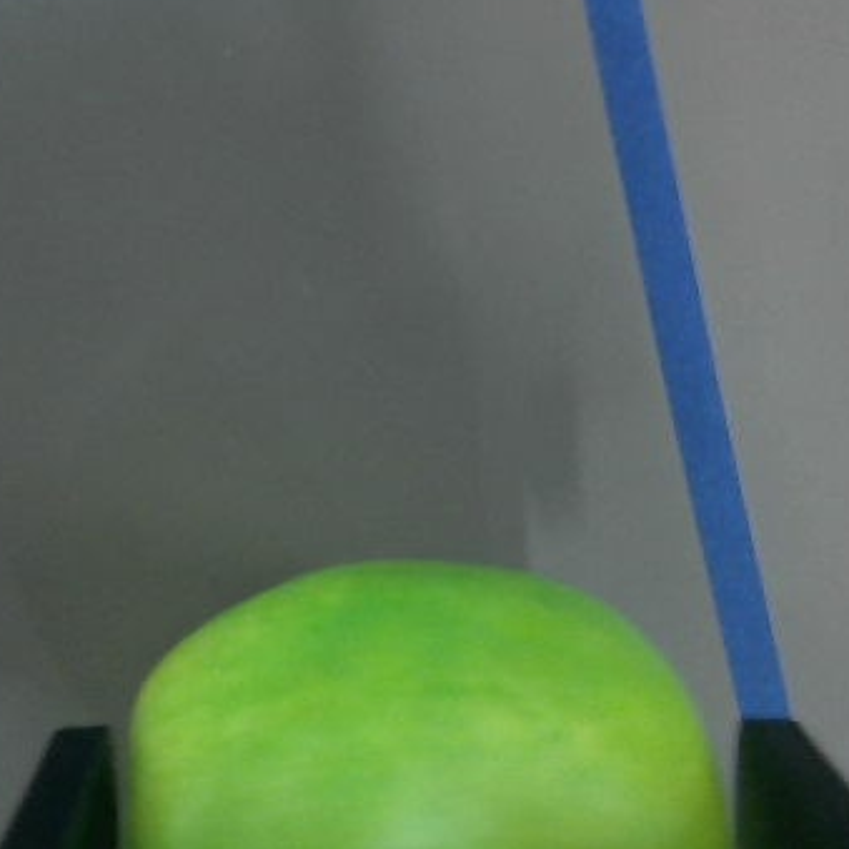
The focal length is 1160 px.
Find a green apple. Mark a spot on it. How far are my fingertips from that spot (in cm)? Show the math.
Where the fingertips would meet: pixel (419, 761), depth: about 16.0 cm
Green apple: pixel (399, 752), depth: about 12.6 cm
Ahead = object depth - fingertip depth = 12.6 - 16.0 = -3.4 cm
Right of the fingertips: about -0.5 cm
Down from the fingertips: about -1.3 cm
Total distance = sqrt(ahead^2 + right^2 + down^2) = sqrt((-3.4)^2 + (-0.5)^2 + (-1.3)^2) = 3.7 cm
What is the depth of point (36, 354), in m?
0.18
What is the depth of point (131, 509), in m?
0.18
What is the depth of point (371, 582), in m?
0.15
